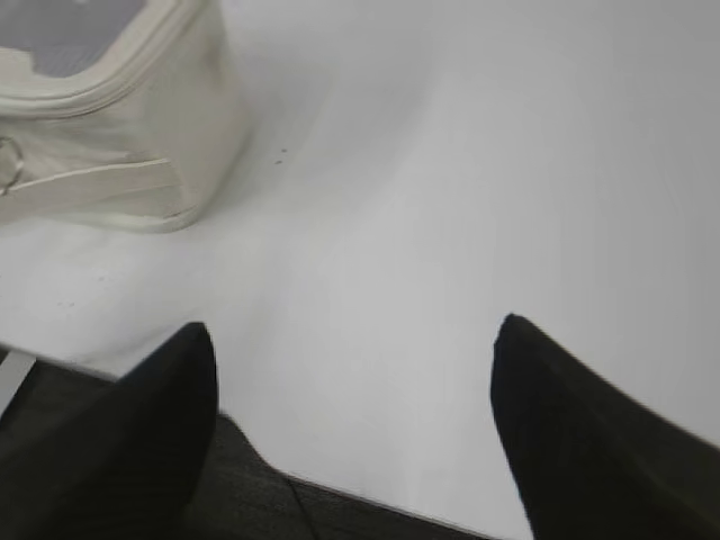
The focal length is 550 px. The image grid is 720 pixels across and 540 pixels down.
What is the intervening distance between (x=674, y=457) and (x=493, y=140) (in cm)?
35.9

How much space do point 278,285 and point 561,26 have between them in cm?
32.3

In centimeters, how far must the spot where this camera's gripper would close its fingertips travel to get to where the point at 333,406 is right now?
20.5

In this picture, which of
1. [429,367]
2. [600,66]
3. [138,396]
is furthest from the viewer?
[600,66]

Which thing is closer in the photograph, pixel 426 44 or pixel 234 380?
pixel 234 380

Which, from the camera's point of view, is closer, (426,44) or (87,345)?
(87,345)

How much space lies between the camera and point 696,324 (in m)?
0.327

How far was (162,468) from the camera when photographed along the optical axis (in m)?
0.091

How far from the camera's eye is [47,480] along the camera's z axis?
0.066 m

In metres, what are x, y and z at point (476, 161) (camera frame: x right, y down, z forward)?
(0.082, -0.064, 0.399)

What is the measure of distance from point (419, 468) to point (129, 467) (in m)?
0.241

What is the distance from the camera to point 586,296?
0.341 m

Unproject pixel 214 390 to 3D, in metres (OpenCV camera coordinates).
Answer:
(-0.031, 0.030, 0.117)

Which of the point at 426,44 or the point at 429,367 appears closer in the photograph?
the point at 429,367

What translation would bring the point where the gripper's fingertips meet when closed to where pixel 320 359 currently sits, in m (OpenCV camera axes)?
(-0.024, 0.040, 0.209)

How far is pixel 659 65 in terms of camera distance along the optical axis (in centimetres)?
43.6

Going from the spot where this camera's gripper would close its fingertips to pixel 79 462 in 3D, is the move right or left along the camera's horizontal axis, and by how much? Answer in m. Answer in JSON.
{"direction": "left", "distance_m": 0.035}

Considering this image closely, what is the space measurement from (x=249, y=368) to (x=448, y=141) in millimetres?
216

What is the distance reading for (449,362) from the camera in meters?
0.325

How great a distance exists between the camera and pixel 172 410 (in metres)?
0.095

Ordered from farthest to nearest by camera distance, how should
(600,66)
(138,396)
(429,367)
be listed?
(600,66)
(429,367)
(138,396)

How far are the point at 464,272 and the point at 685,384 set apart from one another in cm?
13.6

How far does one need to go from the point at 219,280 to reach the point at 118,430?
290mm

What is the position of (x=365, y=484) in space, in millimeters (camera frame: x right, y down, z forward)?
(1, 123, 292)

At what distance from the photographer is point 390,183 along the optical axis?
39.4 centimetres

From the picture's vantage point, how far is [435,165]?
399 mm

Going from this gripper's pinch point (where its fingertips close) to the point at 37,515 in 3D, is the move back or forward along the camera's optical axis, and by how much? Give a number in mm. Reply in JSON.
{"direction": "back", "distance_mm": 62}
